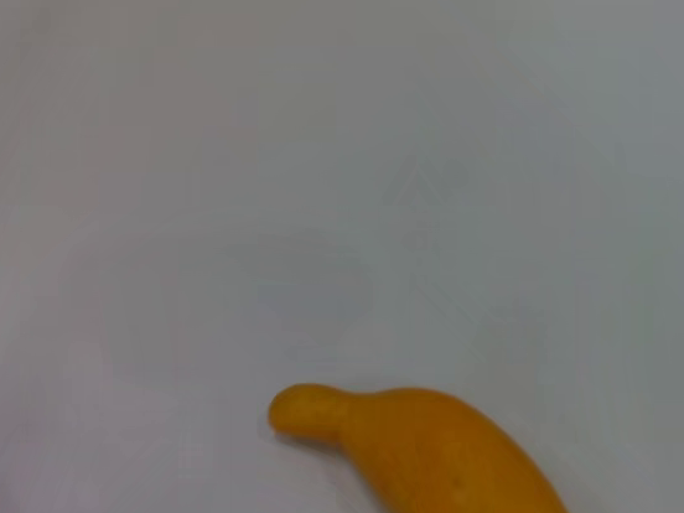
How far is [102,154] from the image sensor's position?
1.057 ft

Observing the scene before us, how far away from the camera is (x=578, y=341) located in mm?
241

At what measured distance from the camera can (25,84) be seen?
358mm

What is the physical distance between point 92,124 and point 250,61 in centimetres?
7.6

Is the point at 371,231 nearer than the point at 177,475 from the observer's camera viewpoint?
No

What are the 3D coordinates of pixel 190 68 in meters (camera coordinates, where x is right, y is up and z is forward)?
(-0.070, 0.087, 0.349)

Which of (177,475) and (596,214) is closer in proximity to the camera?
(177,475)

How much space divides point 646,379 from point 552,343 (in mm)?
29

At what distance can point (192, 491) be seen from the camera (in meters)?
0.226

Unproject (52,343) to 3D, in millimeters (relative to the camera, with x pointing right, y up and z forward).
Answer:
(-102, -31, 266)

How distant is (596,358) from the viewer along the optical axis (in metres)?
0.236

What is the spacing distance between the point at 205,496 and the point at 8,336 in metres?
0.100

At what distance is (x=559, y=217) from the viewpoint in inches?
10.67

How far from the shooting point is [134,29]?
373 mm

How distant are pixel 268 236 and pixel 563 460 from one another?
13.0 cm

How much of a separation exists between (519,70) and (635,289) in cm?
11.6

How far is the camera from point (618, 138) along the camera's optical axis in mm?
291

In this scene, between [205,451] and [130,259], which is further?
[130,259]

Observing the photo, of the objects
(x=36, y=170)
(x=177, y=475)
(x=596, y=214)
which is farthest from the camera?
(x=36, y=170)

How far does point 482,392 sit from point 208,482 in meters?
0.088

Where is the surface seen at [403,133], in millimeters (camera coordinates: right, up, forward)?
(25, 50, 306)

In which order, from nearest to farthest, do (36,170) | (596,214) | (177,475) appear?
(177,475) < (596,214) < (36,170)

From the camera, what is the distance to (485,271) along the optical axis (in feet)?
0.855
